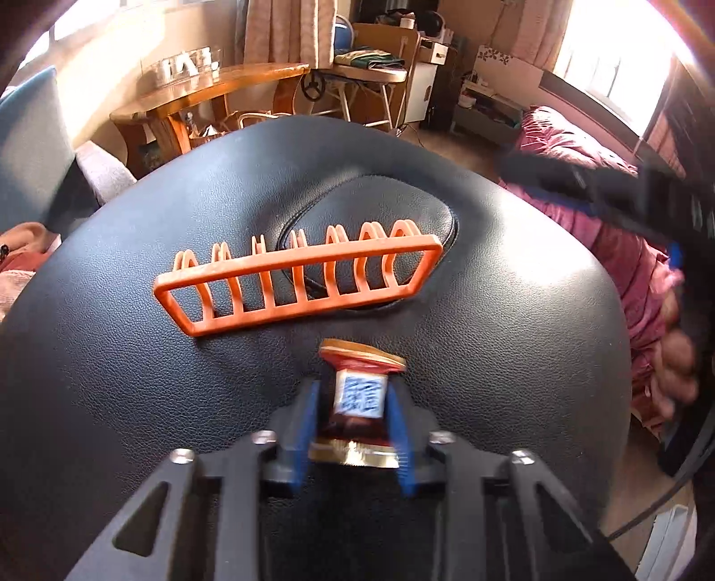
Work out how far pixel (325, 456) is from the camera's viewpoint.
Roughly 107 millimeters.
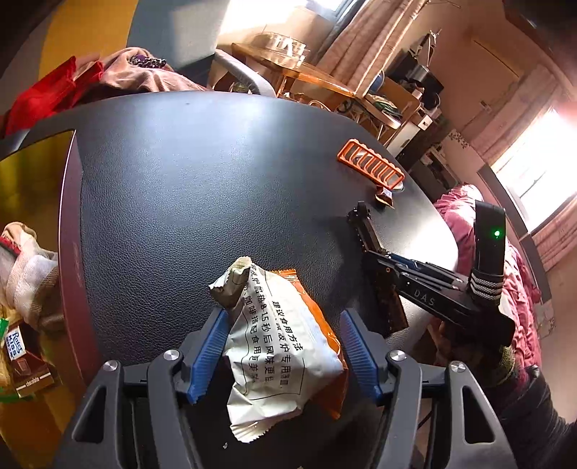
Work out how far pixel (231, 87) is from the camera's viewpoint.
Roughly 976 millimeters.
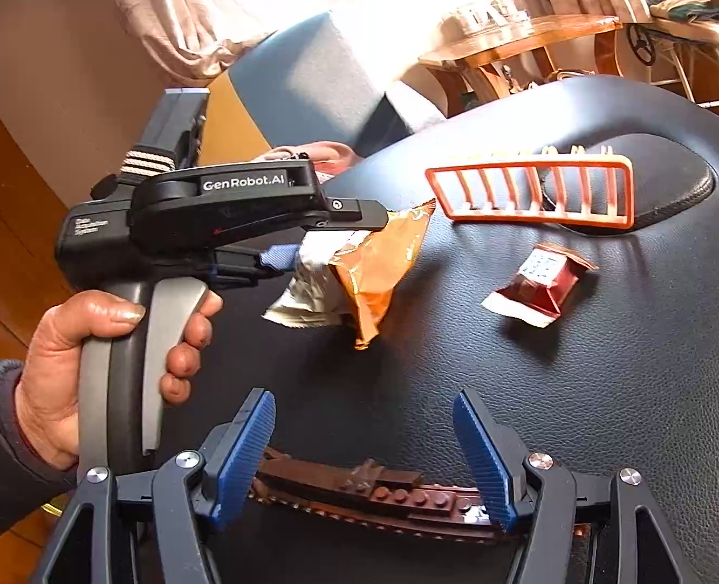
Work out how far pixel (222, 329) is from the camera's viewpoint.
Roughly 335 millimeters.
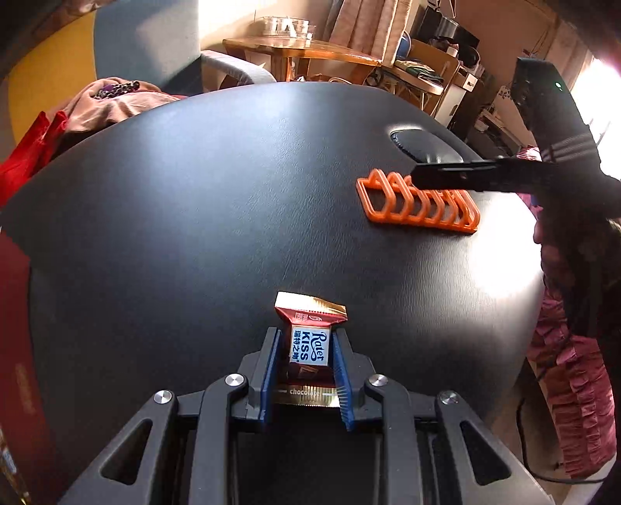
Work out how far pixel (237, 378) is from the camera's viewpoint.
Roughly 77 millimeters.
